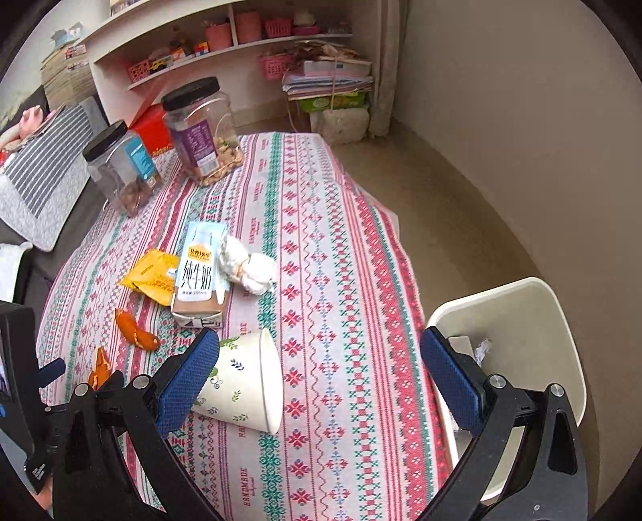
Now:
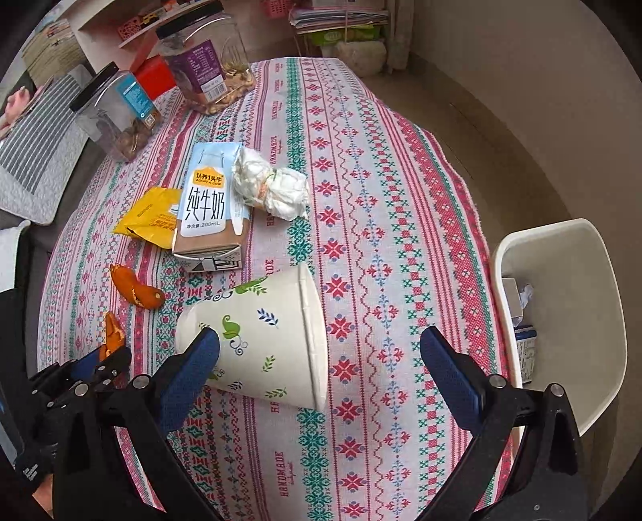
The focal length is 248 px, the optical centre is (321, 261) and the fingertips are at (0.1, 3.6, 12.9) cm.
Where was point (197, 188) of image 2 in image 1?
[190, 262]
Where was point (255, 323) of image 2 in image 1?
[229, 368]
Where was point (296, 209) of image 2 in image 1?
[265, 286]
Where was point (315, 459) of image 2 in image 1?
[271, 476]
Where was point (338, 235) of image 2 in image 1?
[296, 307]
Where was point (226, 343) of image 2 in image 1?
[208, 380]
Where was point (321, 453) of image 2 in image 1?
[276, 471]
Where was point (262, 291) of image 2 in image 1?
[235, 347]
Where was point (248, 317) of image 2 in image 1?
[224, 364]
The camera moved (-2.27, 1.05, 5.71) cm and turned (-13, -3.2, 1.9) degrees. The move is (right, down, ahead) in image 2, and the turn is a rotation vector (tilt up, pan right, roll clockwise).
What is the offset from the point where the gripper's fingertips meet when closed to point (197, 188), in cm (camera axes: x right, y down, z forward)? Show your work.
In image 1: (190, 262)
Lens distortion: too large to triangulate
Depth by eye ≈ 16.9 cm
Right of the camera ≈ -9.6 cm
Down from the camera ≈ -5.7 cm
From the fingertips = (right, down, depth) − fingertips = (-9.6, -5.7, 16.9) − (0.1, 3.6, 12.9) = (-9.7, -9.3, 4.0) cm
Between the fingers? no
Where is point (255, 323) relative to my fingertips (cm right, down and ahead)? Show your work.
In image 1: (229, 368)
Lens distortion: too large to triangulate
Depth by eye ≈ 11.7 cm
Right of the camera ≈ -3.3 cm
Down from the camera ≈ 3.1 cm
From the fingertips = (right, down, depth) − fingertips = (-3.3, 3.1, 11.7) − (0.1, 3.6, 12.9) = (-3.4, -0.5, -1.2) cm
Between the fingers? maybe
